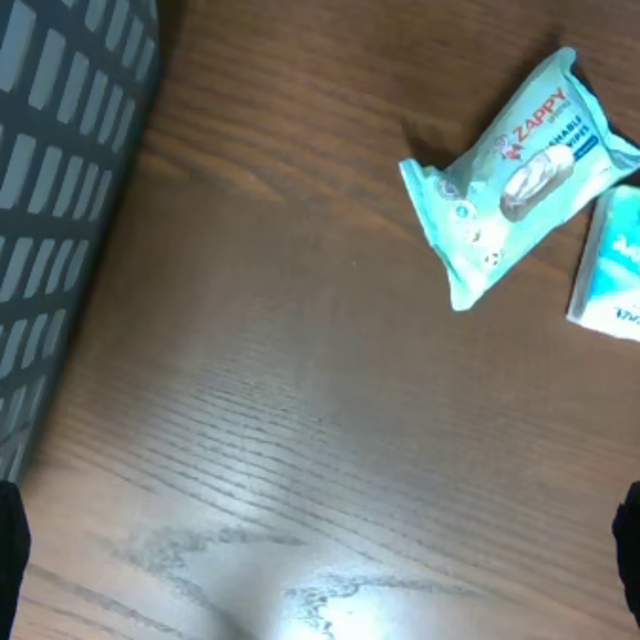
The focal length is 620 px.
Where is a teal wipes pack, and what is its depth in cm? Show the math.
Position in the image: (548, 158)
Edge pixels: (428, 239), (604, 115)
Span in the image = sqrt((604 - 428)^2 + (239 - 115)^2) = 215 px
Real span: about 10.4 cm
Depth = focal length * real span / span in the image = 620 * 10.4 / 215 = 30.0 cm
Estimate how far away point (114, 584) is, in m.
0.361
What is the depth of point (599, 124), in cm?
29.7
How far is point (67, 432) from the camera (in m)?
0.359
